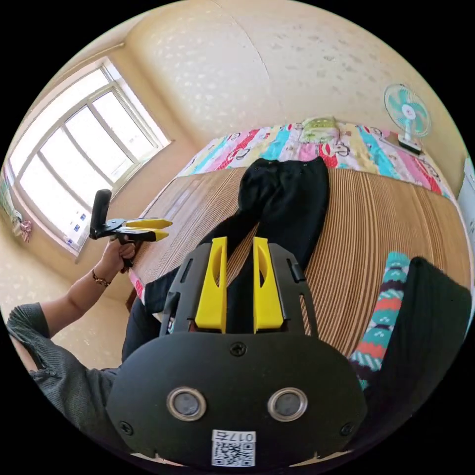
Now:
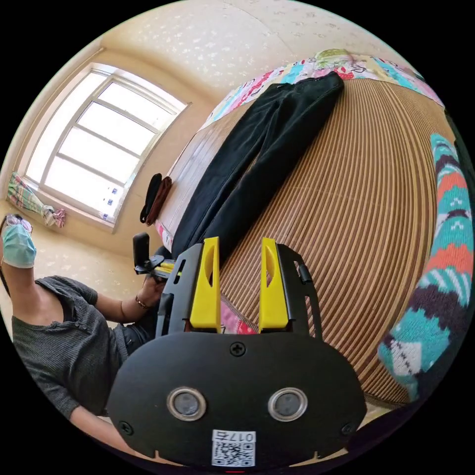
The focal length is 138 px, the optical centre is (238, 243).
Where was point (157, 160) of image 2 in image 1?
[130, 193]
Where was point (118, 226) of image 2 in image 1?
[81, 256]
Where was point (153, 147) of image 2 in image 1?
[129, 178]
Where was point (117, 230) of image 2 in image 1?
[80, 260]
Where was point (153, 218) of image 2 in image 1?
[127, 266]
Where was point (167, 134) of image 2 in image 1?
[146, 168]
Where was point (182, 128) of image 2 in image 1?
[161, 165]
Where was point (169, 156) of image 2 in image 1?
[143, 192]
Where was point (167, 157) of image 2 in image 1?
[141, 193]
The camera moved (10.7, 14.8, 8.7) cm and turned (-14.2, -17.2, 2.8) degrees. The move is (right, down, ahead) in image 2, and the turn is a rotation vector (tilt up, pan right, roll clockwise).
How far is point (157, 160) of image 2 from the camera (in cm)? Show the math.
In image 1: (130, 193)
Lens distortion: too large to triangulate
Depth ≈ 138.6 cm
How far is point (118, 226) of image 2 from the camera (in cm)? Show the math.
In image 1: (81, 256)
Lens distortion: too large to triangulate
Depth ≈ 140.6 cm
